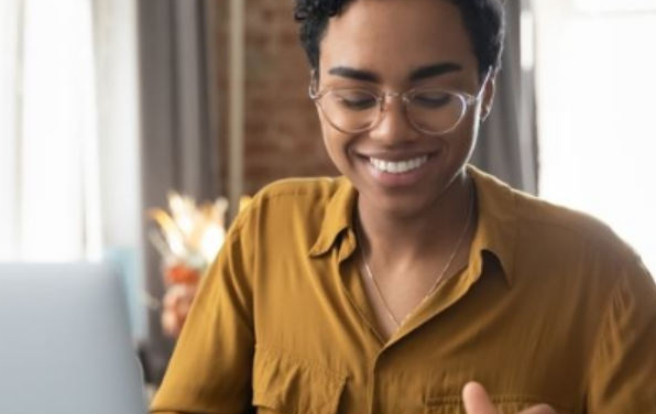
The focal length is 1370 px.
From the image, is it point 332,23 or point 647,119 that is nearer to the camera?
point 332,23

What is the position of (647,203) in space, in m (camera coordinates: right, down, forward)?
(1.10, -0.01, 4.74)

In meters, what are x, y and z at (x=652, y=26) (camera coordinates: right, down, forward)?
(1.12, -0.62, 4.74)

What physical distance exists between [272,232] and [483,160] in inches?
116

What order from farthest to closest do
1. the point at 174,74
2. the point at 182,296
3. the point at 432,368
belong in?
1. the point at 174,74
2. the point at 182,296
3. the point at 432,368

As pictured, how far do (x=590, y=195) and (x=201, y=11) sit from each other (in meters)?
1.49

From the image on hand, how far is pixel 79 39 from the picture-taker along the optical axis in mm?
4527

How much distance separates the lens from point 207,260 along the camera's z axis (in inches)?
158

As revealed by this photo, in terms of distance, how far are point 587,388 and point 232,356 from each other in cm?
42

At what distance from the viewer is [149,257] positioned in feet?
14.9

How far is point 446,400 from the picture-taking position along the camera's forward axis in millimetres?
1512

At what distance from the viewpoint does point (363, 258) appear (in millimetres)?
1651

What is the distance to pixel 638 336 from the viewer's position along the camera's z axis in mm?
1502

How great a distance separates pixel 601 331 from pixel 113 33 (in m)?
3.43

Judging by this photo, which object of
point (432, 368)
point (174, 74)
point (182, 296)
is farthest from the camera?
point (174, 74)

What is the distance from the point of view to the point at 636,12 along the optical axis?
4.75 m

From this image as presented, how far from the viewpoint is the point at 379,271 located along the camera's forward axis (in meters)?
1.64

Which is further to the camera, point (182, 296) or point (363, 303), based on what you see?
point (182, 296)

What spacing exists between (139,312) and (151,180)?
1.44 ft

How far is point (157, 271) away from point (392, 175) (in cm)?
310

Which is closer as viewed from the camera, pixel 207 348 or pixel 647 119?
pixel 207 348

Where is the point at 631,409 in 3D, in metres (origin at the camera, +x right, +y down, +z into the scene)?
(0.32, 0.21, 1.45)

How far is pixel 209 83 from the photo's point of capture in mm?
4717
